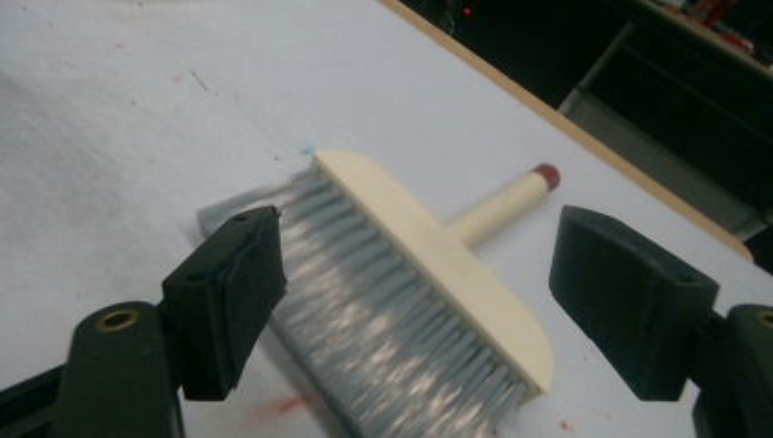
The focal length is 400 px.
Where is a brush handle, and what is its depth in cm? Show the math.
Position in the image: (493, 214)
Edges: (497, 192), (514, 218)
Size in the image = sqrt((514 - 497)^2 + (218 - 192)^2) = 31 px
True size ≈ 2.0 cm
Distance from the camera = focal length * true size / size in the image = 400 * 2.0 / 31 = 25.8 cm
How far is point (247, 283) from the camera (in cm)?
7.9
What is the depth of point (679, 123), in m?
1.353
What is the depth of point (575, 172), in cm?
35.8
